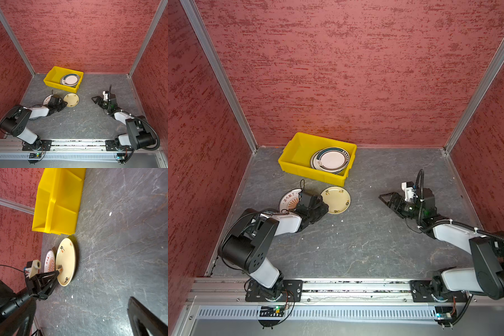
Input: To center the gripper on the round glossy cream plate at (x=66, y=262), go left or right?
Output: left
Input: After a 100 millimeters push forward along its pointing axis, is the end effector still shy of the round glossy cream plate at (x=66, y=262)? Answer yes or no.
Output: yes
